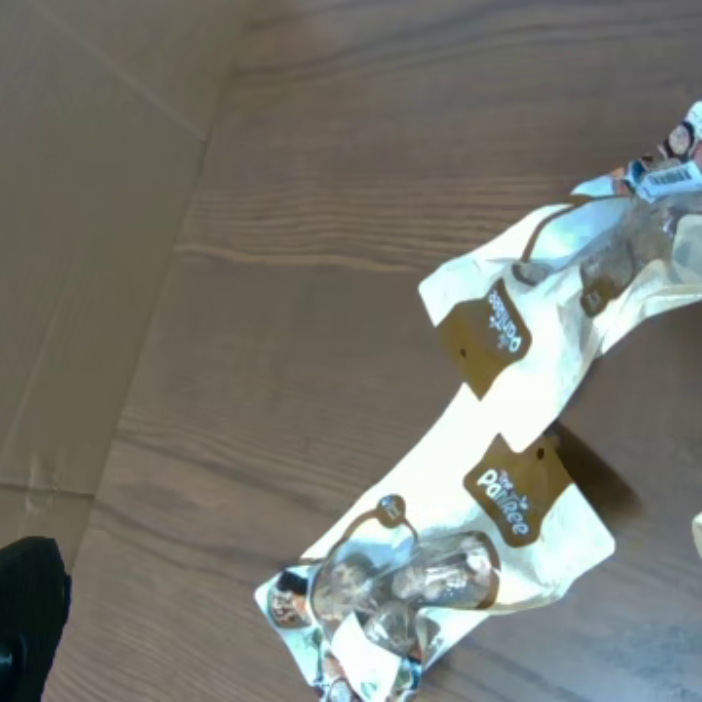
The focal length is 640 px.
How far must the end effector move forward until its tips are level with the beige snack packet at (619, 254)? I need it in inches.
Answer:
11.7 inches
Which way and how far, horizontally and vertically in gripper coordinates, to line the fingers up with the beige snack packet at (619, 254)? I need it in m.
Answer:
0.153 metres to the right and 0.043 metres down
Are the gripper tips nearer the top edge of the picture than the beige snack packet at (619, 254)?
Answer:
no
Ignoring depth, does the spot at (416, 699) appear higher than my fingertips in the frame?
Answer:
no
